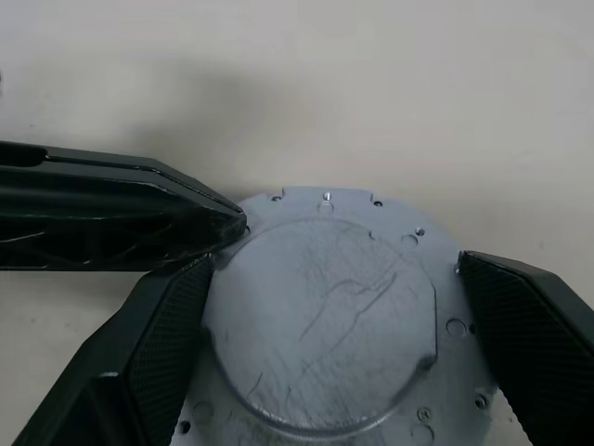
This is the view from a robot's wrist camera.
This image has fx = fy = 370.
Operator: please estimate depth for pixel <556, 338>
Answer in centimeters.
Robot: About 6cm
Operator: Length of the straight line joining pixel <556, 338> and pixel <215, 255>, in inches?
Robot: About 3in
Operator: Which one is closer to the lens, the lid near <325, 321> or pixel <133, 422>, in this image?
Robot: Pixel <133, 422>
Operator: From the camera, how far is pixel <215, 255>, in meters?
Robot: About 0.10m
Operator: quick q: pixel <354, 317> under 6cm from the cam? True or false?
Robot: False
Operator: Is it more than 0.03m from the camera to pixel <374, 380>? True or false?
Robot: True
